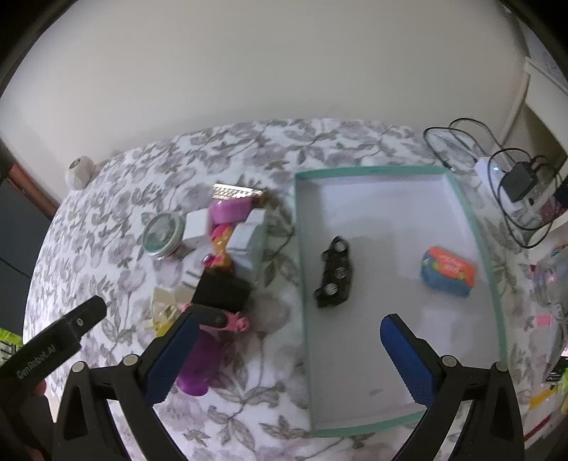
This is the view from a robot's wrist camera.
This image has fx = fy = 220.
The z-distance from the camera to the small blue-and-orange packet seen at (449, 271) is 18.8 centimetres.
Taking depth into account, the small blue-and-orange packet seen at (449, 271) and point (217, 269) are 24.8 centimetres apart.
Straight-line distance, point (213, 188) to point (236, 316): 20.5 centimetres.
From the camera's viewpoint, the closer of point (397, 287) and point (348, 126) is point (397, 287).
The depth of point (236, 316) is 19.5 centimetres.
